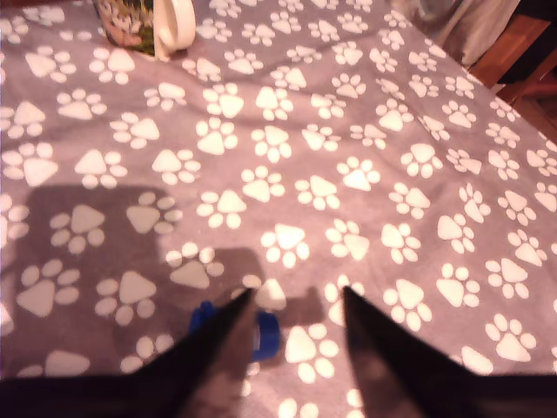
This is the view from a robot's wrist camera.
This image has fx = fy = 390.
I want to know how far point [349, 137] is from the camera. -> About 13.0 inches from the camera.
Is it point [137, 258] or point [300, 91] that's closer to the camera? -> Point [137, 258] is in front.
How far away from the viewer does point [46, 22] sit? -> Close to 12.9 inches.
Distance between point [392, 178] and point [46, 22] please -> Somewhere around 12.3 inches.
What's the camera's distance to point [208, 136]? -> Point [208, 136] sits about 11.6 inches away.
